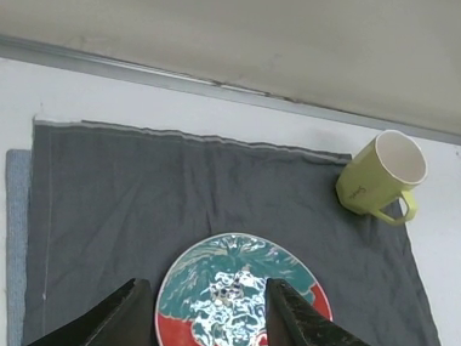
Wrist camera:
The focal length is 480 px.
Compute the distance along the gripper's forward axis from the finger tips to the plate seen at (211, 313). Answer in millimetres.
Roughly 189 mm.
